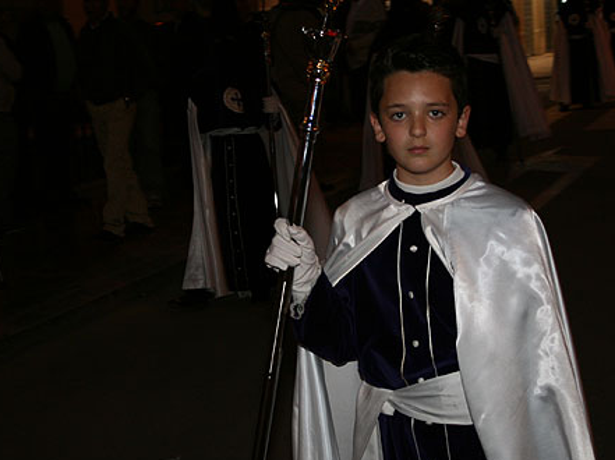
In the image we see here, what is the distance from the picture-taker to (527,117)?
1323cm

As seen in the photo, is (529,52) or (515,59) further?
(529,52)

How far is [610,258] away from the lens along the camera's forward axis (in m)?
8.19

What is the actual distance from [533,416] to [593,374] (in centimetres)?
308

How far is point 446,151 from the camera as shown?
2.79 meters

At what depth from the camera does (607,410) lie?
523 cm

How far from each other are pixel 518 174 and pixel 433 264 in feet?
32.0

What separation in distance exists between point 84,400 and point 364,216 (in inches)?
134

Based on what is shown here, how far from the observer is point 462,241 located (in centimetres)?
275

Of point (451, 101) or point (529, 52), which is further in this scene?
point (529, 52)

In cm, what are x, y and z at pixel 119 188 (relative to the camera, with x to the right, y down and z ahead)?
(-158, -35, 973)

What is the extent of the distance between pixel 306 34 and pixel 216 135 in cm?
465

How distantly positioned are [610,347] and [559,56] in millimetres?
13485

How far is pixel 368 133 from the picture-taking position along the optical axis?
35.5 feet

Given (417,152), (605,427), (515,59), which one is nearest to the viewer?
(417,152)

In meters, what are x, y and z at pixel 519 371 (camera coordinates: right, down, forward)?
(0.51, 0.34, 2.75)

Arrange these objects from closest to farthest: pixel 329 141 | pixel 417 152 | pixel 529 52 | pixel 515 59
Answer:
pixel 417 152 → pixel 515 59 → pixel 329 141 → pixel 529 52

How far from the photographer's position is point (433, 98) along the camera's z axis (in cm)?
277

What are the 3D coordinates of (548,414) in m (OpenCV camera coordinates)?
(0.59, 0.45, 2.79)

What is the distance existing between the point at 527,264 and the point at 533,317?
13 centimetres

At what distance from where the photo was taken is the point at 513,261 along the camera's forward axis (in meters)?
2.74

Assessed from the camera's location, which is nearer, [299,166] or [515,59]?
[299,166]

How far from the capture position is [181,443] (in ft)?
17.1
